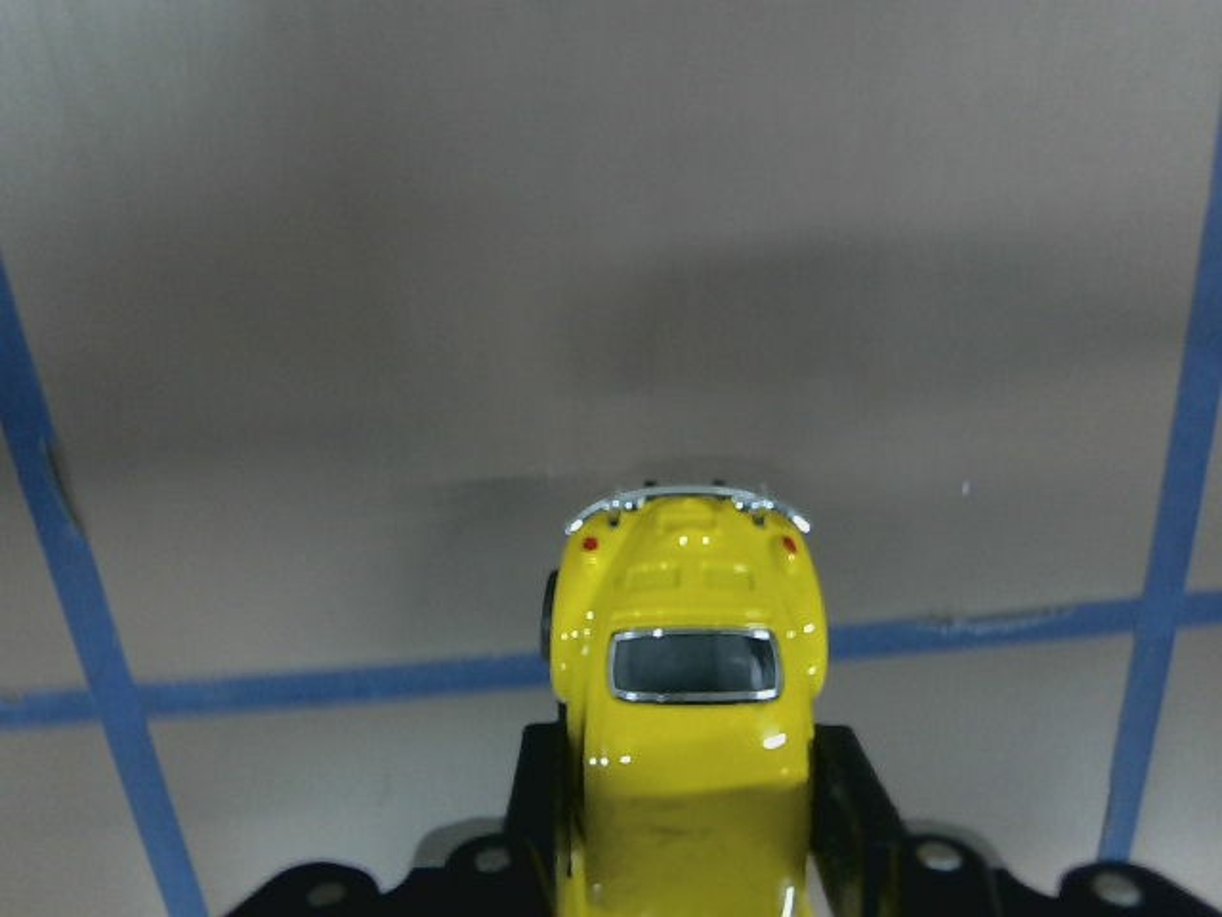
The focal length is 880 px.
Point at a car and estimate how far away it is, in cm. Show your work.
Location: (684, 629)
Endpoints: (558, 701), (814, 701)
Size in the image = 814 - 558 = 256 px
True size ≈ 4.1 cm
Depth = focal length · true size / size in the image = 880 · 4.1 / 256 = 14.1 cm
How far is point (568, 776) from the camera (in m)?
0.145
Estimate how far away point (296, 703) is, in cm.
21.3
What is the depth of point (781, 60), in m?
0.166
